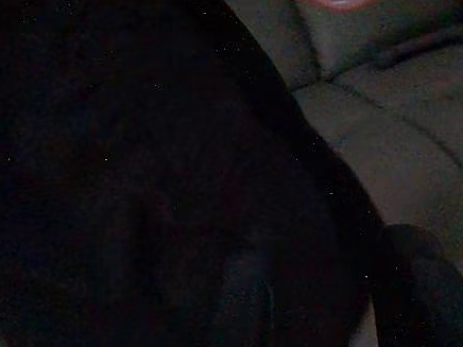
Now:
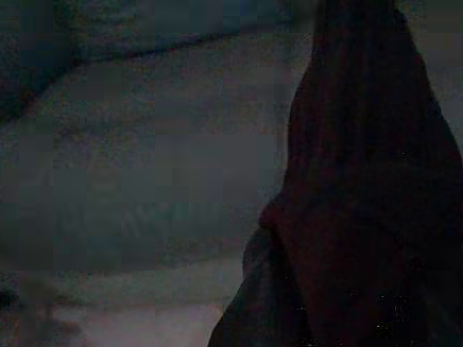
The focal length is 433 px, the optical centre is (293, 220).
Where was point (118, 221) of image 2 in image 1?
out of view
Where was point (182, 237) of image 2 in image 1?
out of view
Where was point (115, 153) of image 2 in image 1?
out of view
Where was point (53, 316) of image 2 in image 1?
out of view
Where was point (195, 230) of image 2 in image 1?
out of view
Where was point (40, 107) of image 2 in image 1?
out of view
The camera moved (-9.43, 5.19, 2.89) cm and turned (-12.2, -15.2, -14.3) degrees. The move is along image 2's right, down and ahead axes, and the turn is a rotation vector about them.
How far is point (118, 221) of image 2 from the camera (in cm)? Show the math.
Match in image 1: out of view, so can't triangulate
Estimated depth: about 57.8 cm
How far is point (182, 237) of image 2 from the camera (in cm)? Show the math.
Match in image 1: out of view, so can't triangulate
Estimated depth: about 58.3 cm
